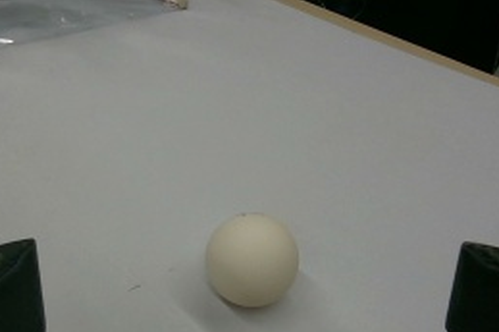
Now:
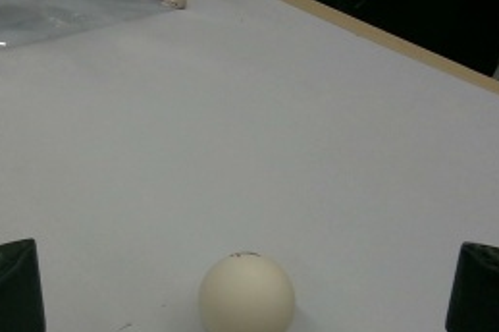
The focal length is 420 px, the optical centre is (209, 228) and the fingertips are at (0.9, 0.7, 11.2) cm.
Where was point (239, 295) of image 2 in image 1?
[244, 254]
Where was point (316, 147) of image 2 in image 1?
[318, 133]
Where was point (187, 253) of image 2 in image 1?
[194, 224]
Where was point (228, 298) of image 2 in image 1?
[233, 256]
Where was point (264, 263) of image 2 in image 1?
[270, 223]
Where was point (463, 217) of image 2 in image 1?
[464, 199]
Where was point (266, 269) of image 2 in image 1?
[272, 229]
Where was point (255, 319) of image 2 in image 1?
[259, 272]
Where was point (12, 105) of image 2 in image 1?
[21, 93]
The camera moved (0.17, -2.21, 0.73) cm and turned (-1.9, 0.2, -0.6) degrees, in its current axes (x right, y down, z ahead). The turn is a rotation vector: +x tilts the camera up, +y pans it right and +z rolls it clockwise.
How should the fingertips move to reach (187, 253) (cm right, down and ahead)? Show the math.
Same point in image 1: (194, 224)
Lens distortion: small
Without the rotation = (194, 224) rotated by (1.9, -0.2, 0.6) degrees = (193, 210)
Shift in y = 210 − 253 = -43 px
Pixels from centre = 210 − 228 = -18 px
Depth = (focal length × move down − pixels from centre × move ahead) / shift = (420 × (-2.21) − (-18) × 0.73) / (-43) = (-928.2 − (-13.14)) / (-43) = -915.06 / (-43) = 21.3 cm
Right of the camera = (x − centre x) × depth / focal length = (187 − 209) × 21.3 / 420 = -1.1 cm
Down from the camera = (y − centre y) × depth / focal length = (253 − 228) × 21.3 / 420 = 1.3 cm
Offset = (right, down, depth) − fingertips = (-1.1, 1.3, 21.3) − (0.9, 0.7, 11.2) = (-2.0, 0.6, 10.1) cm
Between the fingers? no
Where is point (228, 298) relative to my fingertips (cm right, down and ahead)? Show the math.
Same point in image 1: (233, 256)
Lens distortion: small
Without the rotation = (233, 256) rotated by (1.9, -0.2, 0.6) degrees = (231, 242)
Shift in y = 242 − 298 = -56 px
Pixels from centre = 242 − 228 = 14 px
Depth = (focal length × move down − pixels from centre × move ahead) / shift = (420 × (-2.21) − 14 × 0.73) / (-56) = (-928.2 − 10.22) / (-56) = -938.42 / (-56) = 16.8 cm
Right of the camera = (x − centre x) × depth / focal length = (228 − 209) × 16.8 / 420 = 0.8 cm
Down from the camera = (y − centre y) × depth / focal length = (298 − 228) × 16.8 / 420 = 2.8 cm
Offset = (right, down, depth) − fingertips = (0.8, 2.8, 16.8) − (0.9, 0.7, 11.2) = (-0.1, 2.1, 5.6) cm
Between the fingers? no
